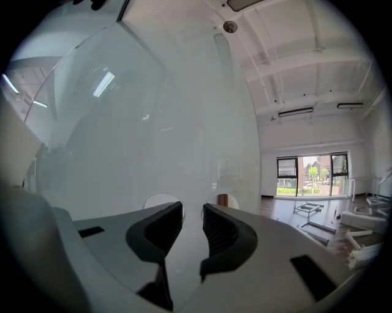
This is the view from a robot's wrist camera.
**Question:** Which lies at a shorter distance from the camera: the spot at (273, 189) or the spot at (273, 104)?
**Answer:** spot at (273, 104)

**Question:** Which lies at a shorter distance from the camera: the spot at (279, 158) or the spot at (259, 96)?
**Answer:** spot at (259, 96)

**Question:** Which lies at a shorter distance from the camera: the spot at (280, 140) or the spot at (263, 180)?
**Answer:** spot at (280, 140)

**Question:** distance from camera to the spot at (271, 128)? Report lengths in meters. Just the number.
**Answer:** 2.98

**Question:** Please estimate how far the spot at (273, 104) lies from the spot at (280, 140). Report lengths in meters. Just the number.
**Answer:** 1.41

